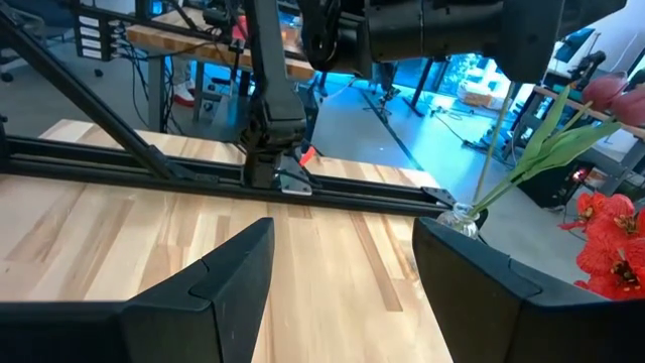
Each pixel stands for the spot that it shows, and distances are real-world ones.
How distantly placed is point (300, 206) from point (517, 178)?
315 mm

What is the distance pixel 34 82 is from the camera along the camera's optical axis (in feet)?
8.583

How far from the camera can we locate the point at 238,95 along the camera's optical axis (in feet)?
9.721

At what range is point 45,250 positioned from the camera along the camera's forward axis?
35.4 centimetres

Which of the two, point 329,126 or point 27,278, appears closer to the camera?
point 27,278

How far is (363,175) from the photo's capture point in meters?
0.687

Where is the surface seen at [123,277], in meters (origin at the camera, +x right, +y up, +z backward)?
(-0.212, -0.108, -0.349)

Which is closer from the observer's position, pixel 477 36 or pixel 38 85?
pixel 477 36

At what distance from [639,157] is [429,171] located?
152.7 centimetres

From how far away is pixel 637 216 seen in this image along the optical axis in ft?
0.540

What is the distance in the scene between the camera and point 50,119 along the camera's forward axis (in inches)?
85.85

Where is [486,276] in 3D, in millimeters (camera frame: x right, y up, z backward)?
(36, -21, -70)

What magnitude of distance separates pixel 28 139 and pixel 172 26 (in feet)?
3.995

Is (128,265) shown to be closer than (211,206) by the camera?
Yes

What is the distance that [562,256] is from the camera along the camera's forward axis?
224.9cm

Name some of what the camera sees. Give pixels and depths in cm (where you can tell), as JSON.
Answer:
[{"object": "light wooden table", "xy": [122, 227], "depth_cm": 41.0}, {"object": "clear glass vase", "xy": [464, 219]}]

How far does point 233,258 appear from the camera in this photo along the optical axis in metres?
0.074

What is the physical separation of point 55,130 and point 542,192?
3.378 m
